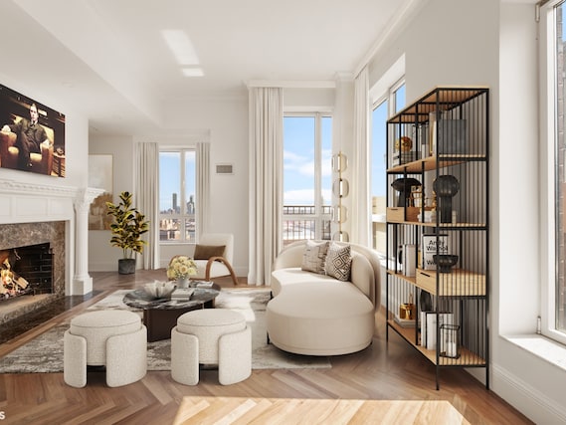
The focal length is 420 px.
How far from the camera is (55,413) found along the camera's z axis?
2291mm

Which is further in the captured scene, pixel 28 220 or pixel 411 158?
pixel 28 220

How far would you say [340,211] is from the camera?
19.3ft

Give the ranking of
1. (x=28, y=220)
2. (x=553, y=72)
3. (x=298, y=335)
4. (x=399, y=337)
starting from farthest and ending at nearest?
1. (x=28, y=220)
2. (x=399, y=337)
3. (x=298, y=335)
4. (x=553, y=72)

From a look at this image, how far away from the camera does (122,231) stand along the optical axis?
7.07m

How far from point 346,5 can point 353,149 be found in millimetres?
2248

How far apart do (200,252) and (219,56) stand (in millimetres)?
2668

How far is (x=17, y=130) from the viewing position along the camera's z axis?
13.5ft

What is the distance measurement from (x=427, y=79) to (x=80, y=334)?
3333mm

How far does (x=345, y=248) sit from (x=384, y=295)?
1110mm

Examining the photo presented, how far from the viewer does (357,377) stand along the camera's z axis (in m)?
2.83

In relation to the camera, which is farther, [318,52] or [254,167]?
[254,167]

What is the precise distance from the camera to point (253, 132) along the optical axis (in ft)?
21.2

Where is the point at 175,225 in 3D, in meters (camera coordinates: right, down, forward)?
(-2.00, 0.24, 7.87)

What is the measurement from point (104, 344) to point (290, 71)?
4.53 m

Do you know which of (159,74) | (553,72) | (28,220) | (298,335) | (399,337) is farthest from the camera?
(159,74)

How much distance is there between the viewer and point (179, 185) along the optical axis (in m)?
7.87

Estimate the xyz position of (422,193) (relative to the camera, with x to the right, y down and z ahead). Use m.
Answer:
(0.95, -0.13, 2.90)

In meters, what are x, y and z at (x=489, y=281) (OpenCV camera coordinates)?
(1.29, 0.43, 2.65)

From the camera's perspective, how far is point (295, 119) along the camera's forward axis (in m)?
7.03

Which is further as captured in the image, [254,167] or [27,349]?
[254,167]

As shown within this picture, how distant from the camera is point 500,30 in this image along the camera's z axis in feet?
8.31

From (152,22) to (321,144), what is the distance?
3399mm
